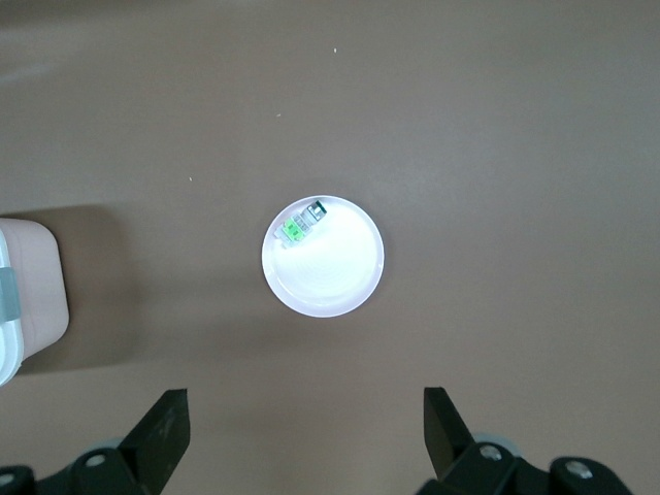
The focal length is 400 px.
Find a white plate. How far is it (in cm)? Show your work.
Pixel: (326, 275)
Edges: (262, 256), (384, 256)
Apparent span = 384 − 262 = 122 px
True span ≈ 18.7 cm
Depth = focal length × true span / apparent span = 400 × 18.7 / 122 = 61.3 cm
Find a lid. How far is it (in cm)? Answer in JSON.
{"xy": [10, 309], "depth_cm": 47.9}
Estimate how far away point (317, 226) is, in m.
0.614
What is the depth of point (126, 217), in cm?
62.2
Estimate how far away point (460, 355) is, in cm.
63.0
